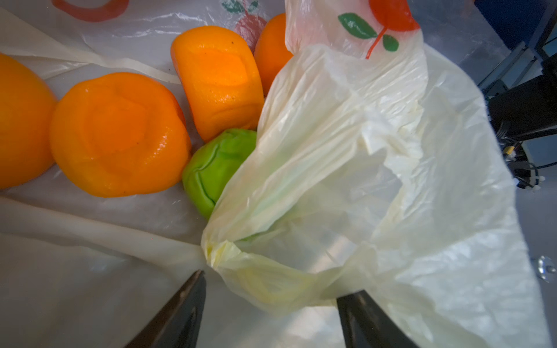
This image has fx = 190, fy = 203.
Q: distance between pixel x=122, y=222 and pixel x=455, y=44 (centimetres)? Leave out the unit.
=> 52.8
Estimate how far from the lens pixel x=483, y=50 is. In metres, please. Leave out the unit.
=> 0.362
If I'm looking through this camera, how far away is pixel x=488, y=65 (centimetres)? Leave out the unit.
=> 35.4
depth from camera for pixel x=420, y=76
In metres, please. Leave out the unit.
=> 0.112
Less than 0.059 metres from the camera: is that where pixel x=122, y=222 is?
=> No
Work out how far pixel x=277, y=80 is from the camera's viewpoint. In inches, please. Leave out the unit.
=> 3.7
